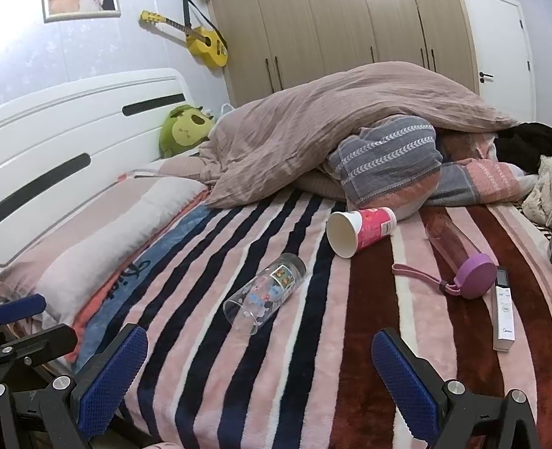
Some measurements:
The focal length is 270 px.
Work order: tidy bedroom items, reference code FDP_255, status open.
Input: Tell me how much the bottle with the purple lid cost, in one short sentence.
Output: The photo can't tell me what the bottle cost.
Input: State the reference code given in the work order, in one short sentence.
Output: The reference code is FDP_255.
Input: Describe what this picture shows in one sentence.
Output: A robot gripper reaches over a bed with striped bedding, where a few containers and a white remote-like object lie in front of a heaped quilt.
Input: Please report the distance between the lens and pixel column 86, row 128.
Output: 0.820 m
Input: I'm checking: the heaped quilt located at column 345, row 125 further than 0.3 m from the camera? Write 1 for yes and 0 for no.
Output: 1
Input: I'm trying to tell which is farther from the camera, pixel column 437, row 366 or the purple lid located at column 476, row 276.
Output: The purple lid located at column 476, row 276
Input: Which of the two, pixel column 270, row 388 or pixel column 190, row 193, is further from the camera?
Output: Pixel column 190, row 193
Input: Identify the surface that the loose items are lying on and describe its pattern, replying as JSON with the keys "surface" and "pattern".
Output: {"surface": "bed", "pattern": "striped"}
